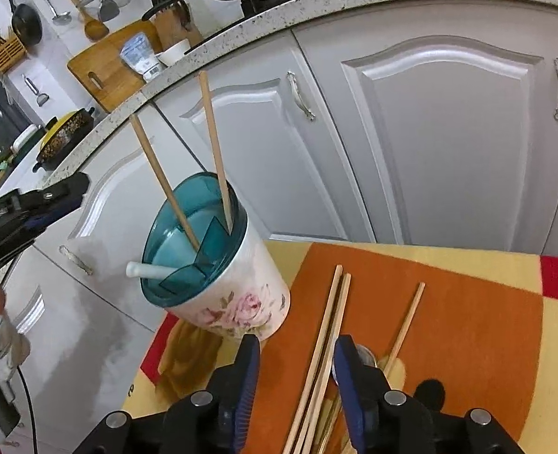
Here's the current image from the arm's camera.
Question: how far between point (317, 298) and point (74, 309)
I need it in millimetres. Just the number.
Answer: 596

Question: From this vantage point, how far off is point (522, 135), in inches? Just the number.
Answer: 12.7

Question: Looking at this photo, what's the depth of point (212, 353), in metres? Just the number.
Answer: 0.300

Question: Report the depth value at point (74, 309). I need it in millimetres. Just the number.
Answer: 538

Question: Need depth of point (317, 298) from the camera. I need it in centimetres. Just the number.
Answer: 28.7

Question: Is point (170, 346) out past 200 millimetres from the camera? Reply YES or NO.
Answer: YES

